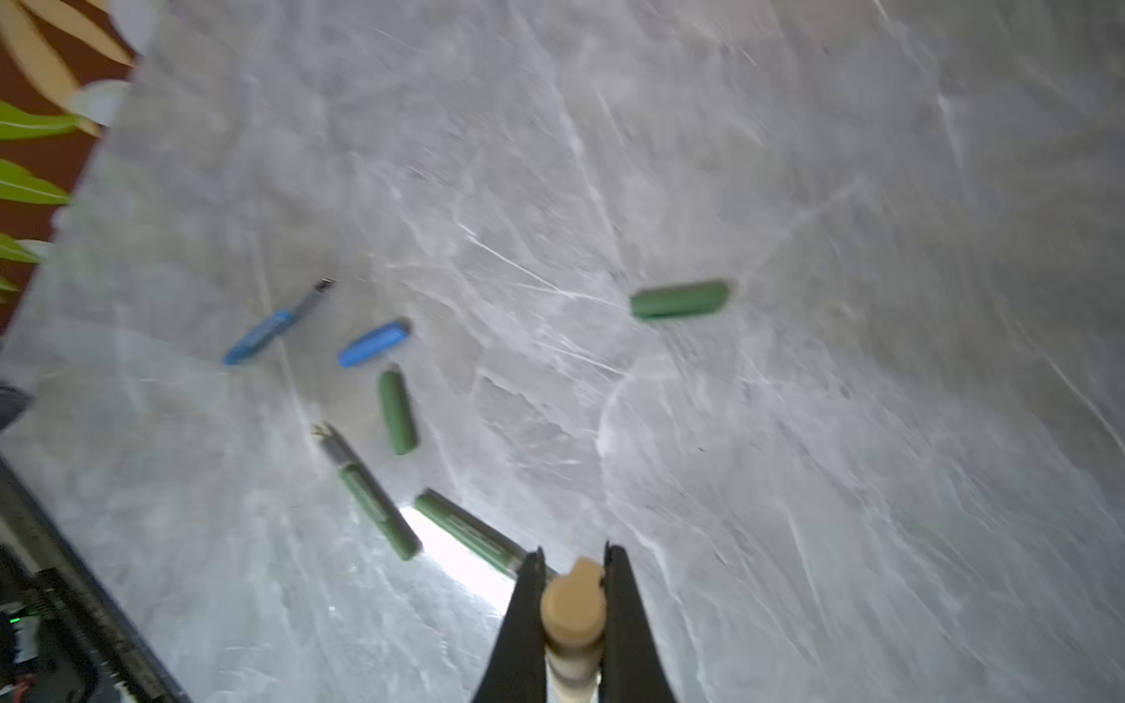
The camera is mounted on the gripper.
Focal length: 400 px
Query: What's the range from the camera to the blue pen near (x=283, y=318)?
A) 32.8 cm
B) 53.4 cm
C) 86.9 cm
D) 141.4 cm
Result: A) 32.8 cm
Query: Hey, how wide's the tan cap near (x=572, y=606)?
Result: 1.2 cm
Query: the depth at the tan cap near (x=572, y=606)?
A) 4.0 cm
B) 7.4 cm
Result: B) 7.4 cm
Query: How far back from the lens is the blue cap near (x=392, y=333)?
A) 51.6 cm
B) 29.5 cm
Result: B) 29.5 cm
